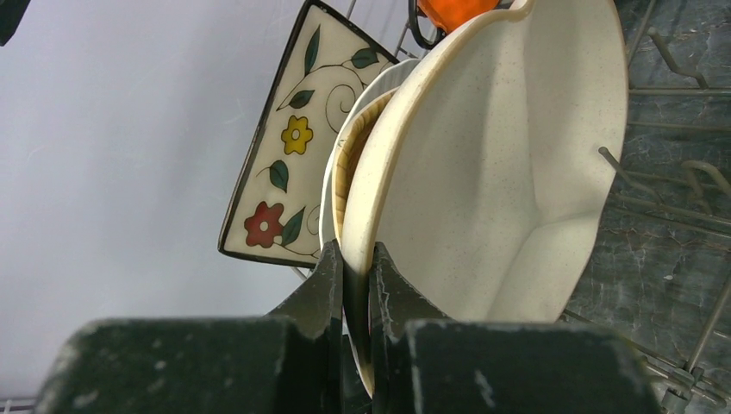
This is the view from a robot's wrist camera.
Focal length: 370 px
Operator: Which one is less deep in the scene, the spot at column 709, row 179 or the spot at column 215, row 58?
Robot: the spot at column 709, row 179
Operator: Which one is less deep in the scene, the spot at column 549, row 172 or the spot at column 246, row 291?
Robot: the spot at column 549, row 172
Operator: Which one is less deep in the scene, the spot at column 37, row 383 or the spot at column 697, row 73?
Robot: the spot at column 697, row 73
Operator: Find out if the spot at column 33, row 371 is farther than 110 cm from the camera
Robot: no
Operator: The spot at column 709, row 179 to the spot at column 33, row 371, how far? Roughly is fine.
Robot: approximately 74 cm
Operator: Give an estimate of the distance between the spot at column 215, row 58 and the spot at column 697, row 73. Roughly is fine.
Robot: approximately 50 cm
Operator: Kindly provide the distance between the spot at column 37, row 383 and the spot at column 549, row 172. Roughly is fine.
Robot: approximately 64 cm
